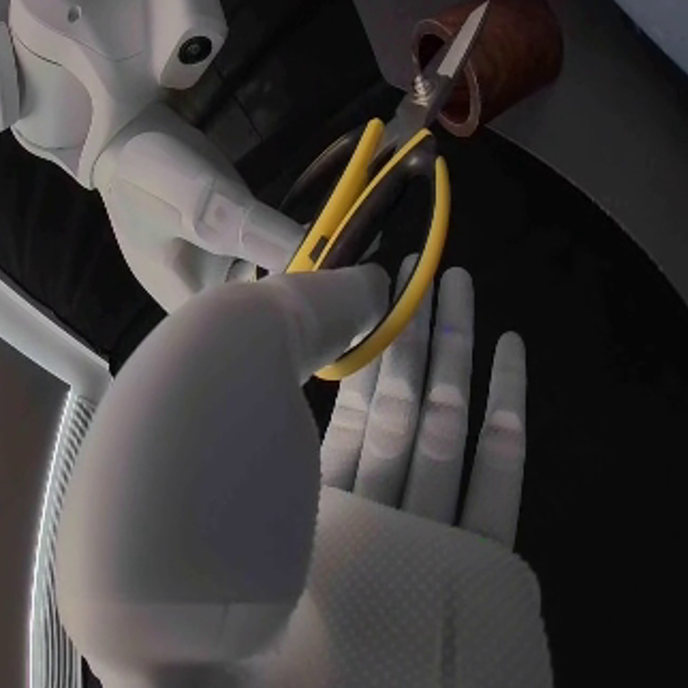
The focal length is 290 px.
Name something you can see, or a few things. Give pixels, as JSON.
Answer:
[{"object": "brown cup", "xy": [490, 54]}, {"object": "scissors", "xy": [383, 233]}]

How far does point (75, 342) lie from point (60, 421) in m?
0.371

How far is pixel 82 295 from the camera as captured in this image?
98.7cm

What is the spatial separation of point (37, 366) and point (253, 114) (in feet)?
4.267

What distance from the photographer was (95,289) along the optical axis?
3.273 ft

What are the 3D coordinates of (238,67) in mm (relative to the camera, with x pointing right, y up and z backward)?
(-308, 727, -737)

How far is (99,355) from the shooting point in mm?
1210

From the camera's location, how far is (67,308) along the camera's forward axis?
99.3cm

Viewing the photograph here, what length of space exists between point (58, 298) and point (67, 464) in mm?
653

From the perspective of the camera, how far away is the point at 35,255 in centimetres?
77.1

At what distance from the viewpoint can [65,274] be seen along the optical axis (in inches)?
35.15

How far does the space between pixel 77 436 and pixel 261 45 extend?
1517 mm

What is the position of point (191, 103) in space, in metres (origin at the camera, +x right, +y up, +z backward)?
(-0.485, 0.664, -0.761)

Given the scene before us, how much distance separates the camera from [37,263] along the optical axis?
2.613ft

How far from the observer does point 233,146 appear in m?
0.902
